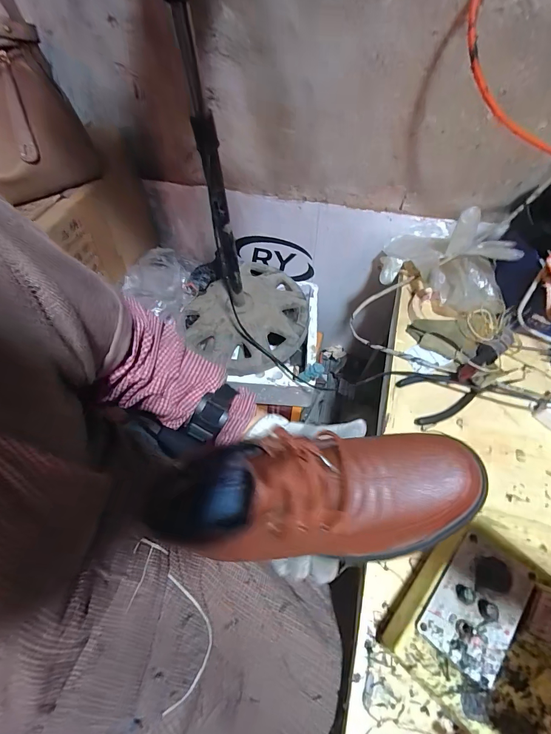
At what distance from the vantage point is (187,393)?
37.3 cm

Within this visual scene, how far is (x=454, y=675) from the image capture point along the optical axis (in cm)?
32.0

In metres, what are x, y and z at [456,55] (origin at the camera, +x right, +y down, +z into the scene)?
(0.245, -0.422, 0.474)

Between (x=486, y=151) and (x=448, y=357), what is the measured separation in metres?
0.341

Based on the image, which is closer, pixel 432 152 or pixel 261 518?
pixel 261 518

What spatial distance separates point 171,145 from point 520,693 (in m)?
0.910

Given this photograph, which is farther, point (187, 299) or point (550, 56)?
point (187, 299)

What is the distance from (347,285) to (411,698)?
2.350 ft

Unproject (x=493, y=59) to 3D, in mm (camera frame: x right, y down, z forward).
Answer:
(290, -410, 467)

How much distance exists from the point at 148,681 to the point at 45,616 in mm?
218

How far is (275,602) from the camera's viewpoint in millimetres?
402

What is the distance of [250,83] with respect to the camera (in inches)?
22.05

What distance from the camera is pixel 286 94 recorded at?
561 millimetres

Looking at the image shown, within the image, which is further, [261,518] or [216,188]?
[216,188]

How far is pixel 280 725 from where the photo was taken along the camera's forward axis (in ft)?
1.191

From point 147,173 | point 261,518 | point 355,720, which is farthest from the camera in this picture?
point 147,173

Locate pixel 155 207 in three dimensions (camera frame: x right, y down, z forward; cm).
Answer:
(-27.5, -36.6, 80.3)

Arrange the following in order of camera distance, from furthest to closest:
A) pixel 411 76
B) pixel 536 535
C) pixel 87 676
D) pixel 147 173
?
pixel 147 173 > pixel 411 76 > pixel 536 535 > pixel 87 676

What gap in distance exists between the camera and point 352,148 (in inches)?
23.97

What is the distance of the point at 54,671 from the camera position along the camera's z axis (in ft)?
0.839

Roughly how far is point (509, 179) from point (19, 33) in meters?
0.739

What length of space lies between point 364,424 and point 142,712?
37.5 cm

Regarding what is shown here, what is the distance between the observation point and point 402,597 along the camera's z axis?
39.3cm
